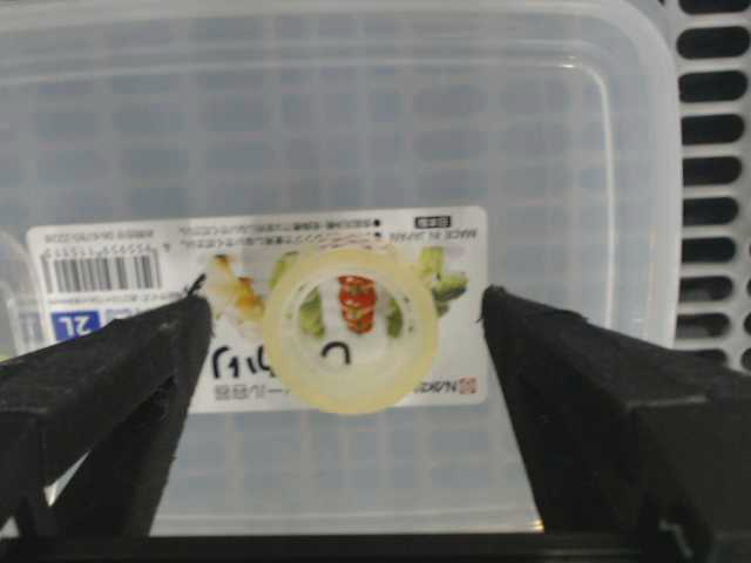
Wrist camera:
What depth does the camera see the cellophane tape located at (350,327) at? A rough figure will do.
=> In this image, the depth of the cellophane tape located at (350,327) is roughly 19 cm.
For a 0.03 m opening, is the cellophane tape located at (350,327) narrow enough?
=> No.
